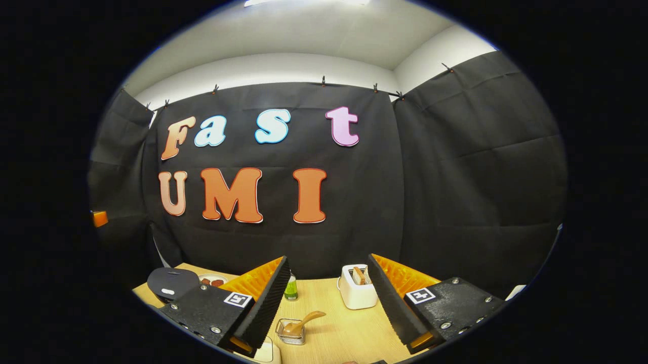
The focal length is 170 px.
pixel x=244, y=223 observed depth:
726 millimeters
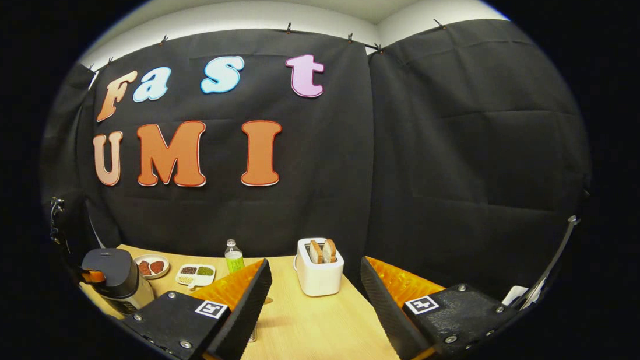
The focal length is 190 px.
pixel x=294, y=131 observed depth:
767 millimeters
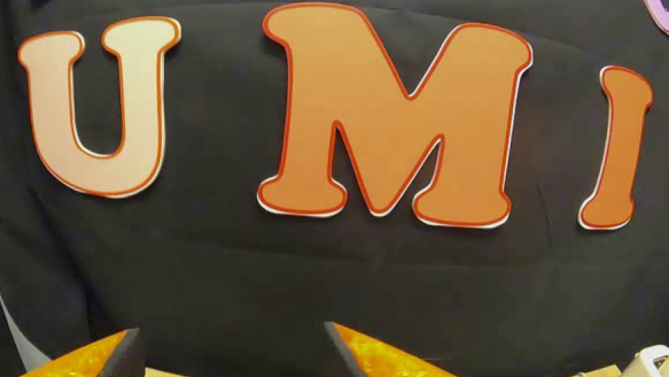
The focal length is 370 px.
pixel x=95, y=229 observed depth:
527 millimeters
